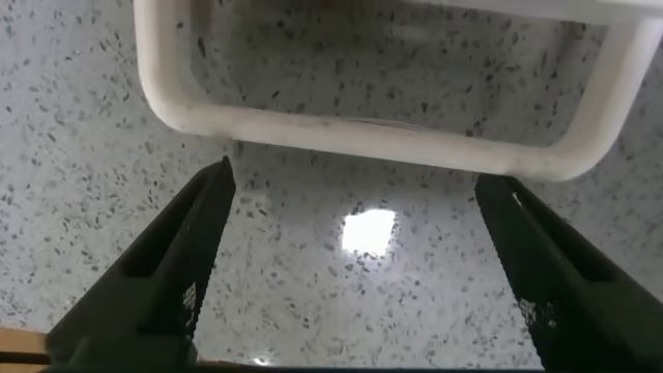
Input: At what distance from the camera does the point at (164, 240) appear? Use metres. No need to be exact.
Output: 0.09
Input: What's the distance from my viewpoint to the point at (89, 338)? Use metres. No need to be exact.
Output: 0.06
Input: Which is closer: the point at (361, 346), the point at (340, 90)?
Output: point at (340, 90)
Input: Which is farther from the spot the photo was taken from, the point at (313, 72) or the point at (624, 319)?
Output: point at (313, 72)
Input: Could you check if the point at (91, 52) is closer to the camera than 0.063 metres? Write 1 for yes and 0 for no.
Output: 0
